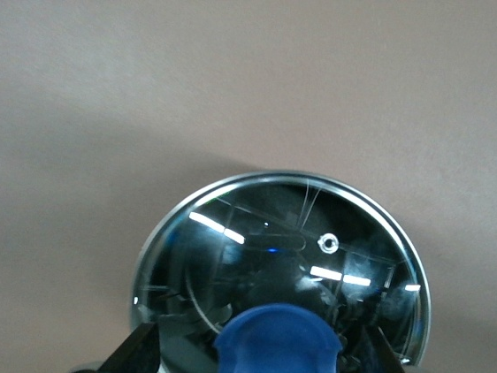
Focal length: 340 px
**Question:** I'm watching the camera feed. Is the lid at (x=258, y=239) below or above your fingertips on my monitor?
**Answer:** above

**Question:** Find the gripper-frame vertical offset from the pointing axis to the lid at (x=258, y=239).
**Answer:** 4.6 cm up

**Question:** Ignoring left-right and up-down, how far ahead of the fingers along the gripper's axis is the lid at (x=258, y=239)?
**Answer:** 3.4 cm

